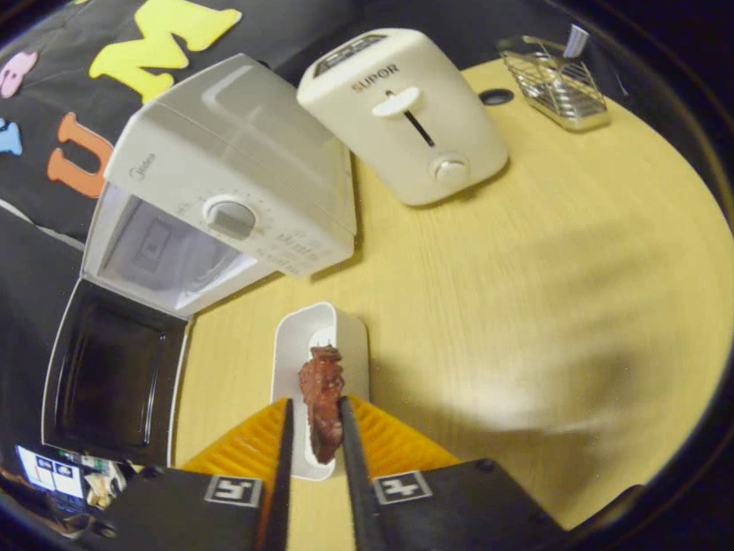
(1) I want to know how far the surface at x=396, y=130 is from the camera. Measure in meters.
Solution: 0.183 meters
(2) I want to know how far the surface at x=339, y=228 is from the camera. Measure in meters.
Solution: 0.259 meters
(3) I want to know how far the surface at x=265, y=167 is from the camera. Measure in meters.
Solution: 0.196 meters
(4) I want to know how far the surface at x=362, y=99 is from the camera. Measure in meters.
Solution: 0.160 meters
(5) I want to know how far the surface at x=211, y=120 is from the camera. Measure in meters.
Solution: 0.163 meters
